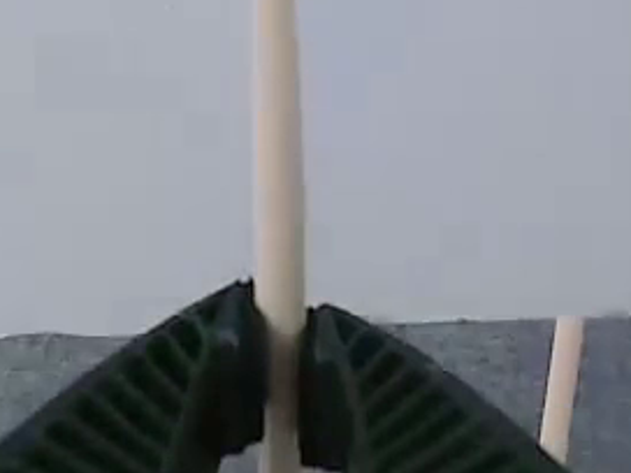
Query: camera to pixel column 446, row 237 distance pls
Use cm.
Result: Approximately 49.5 cm.
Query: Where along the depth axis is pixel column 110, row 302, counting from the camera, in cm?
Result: The depth is 56.2 cm.
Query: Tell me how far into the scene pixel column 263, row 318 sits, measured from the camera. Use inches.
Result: Pixel column 263, row 318 sits about 5.1 in away.
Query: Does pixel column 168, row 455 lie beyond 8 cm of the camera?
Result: Yes.
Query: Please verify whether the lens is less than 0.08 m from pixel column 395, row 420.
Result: No.
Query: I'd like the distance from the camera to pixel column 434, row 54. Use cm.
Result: Roughly 42.7 cm from the viewpoint.
